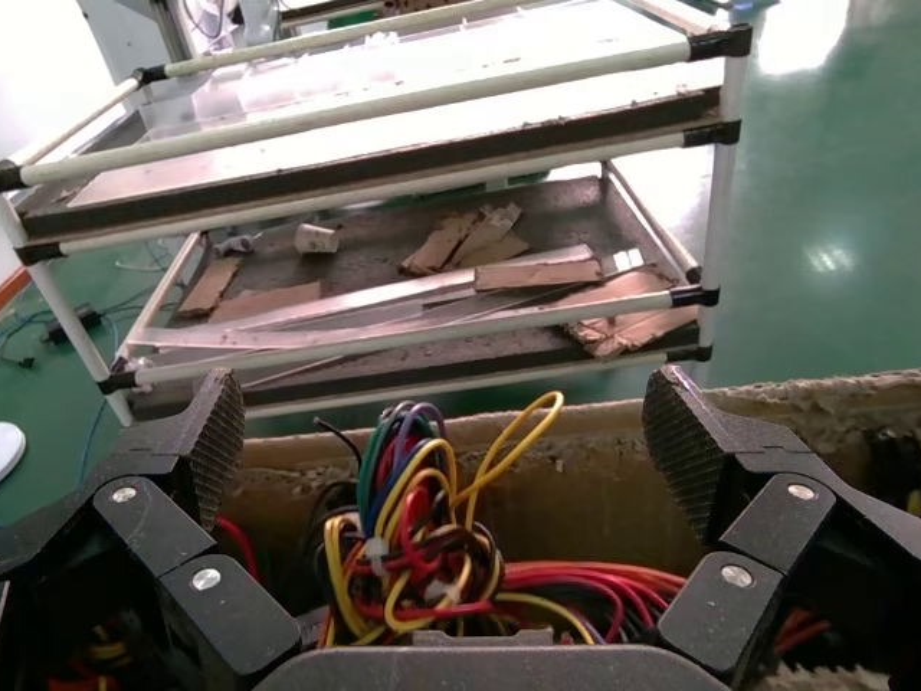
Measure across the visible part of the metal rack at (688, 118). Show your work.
True span: about 107.9 cm
Opposite edges: (16, 248), (733, 163)
Span in the image = sqrt((733 - 16)^2 + (248 - 163)^2) = 722 px
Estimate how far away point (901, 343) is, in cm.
159.0
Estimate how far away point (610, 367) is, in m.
1.051
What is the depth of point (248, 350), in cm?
121.3
